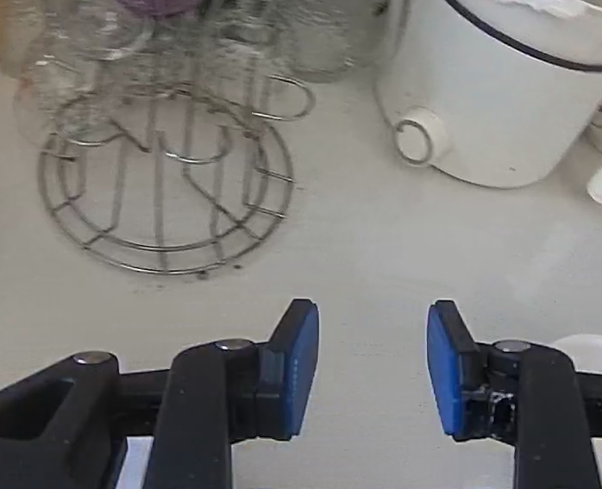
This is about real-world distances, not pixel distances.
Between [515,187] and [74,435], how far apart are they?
44.2 centimetres

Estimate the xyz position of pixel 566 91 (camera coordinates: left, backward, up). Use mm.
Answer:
(-169, -384, 96)

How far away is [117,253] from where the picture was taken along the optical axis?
37.8 centimetres

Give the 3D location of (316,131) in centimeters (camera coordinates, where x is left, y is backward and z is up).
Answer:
(-1.1, -47.1, 8.2)

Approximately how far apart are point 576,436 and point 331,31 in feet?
1.407

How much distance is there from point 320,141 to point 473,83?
121mm

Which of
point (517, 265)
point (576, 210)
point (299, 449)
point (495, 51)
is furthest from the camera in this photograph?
point (576, 210)

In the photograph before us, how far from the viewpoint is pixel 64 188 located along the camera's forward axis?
1.291 feet

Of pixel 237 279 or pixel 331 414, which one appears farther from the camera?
pixel 237 279

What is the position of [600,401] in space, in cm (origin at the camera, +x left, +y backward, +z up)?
(-4.6, -9.2, -2.6)

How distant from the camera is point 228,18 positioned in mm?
379

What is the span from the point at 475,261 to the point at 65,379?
371 millimetres

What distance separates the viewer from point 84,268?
1.209ft

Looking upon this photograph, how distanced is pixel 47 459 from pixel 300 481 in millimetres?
271

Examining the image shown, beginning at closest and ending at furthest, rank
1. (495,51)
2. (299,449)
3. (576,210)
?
(299,449)
(495,51)
(576,210)

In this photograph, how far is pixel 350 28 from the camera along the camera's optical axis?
45.8 cm

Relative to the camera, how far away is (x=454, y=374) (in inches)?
4.38

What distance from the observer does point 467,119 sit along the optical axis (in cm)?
42.1

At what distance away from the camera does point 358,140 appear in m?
0.475

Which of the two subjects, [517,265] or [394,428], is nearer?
[394,428]

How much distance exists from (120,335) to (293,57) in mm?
254

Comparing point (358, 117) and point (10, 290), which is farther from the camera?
point (358, 117)

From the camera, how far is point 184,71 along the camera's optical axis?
0.400 m
